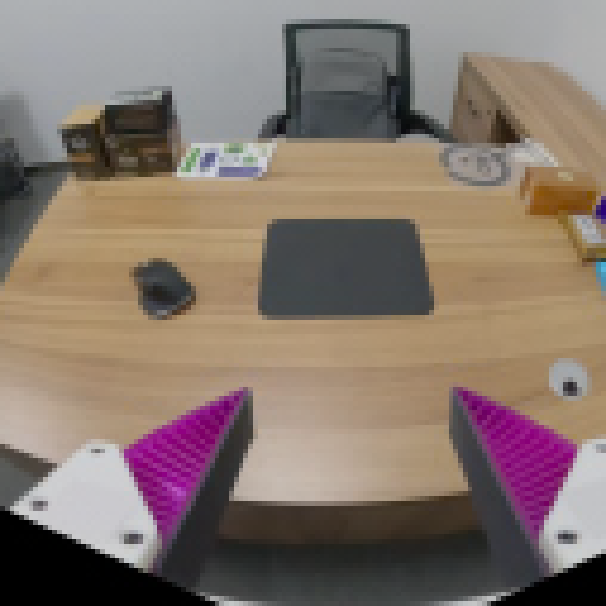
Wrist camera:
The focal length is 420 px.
Check if the dark rectangular mouse mat at [341, 269] is closer to camera than pixel [88, 21].
Answer: Yes.
Can you tell how far pixel [341, 326] is from the camera? (Unit: m)
Answer: Roughly 0.580m from the viewpoint.
